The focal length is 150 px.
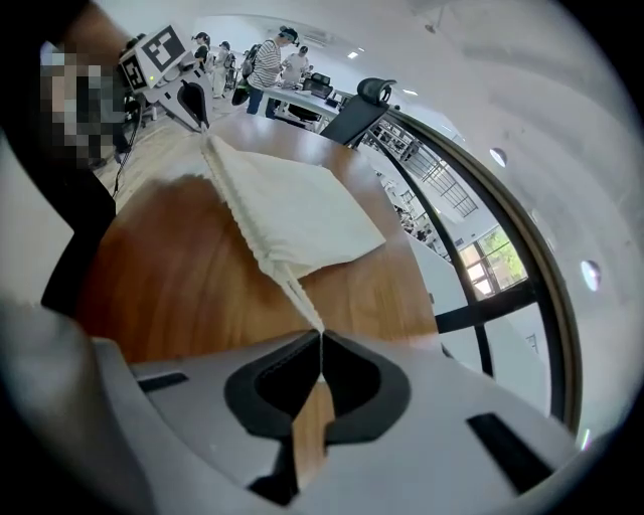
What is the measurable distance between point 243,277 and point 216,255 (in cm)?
4.4

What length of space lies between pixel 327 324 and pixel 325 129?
47.44 inches

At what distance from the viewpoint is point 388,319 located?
22.0 centimetres

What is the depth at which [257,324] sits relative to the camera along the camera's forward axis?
14.8 cm

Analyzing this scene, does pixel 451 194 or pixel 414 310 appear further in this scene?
pixel 451 194

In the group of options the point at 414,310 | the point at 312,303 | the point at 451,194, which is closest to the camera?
the point at 312,303

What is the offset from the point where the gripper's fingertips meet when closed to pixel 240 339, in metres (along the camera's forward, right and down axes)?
(0.028, -0.079, 0.037)

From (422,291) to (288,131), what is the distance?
2.134 feet

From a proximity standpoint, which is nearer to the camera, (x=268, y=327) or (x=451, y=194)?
(x=268, y=327)

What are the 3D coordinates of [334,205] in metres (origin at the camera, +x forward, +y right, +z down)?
(0.287, 0.023, -0.095)

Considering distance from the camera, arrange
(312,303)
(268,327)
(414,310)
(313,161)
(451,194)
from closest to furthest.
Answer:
1. (268,327)
2. (312,303)
3. (414,310)
4. (313,161)
5. (451,194)

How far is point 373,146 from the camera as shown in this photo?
3.653m

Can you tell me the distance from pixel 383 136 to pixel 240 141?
15.545ft

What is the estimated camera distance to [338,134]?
0.747m

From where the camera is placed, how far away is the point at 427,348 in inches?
8.54

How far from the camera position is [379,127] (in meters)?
3.241

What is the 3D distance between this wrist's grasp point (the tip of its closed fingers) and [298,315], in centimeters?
7.2

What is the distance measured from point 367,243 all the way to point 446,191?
21.818ft

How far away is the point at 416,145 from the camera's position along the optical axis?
3586 mm

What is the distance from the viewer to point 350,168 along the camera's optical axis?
0.462m

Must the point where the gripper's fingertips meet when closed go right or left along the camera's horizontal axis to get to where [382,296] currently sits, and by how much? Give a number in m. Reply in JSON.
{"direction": "right", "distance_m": 0.108}

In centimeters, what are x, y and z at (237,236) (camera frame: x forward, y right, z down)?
(18.9, -11.6, -2.3)

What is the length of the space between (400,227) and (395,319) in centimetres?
25.8

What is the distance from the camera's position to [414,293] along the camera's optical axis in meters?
0.274

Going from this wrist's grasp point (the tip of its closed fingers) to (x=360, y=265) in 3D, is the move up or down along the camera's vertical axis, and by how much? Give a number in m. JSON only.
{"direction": "up", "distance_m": 0.034}

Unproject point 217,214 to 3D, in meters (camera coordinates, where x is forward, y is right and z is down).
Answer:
(0.192, -0.155, -0.058)
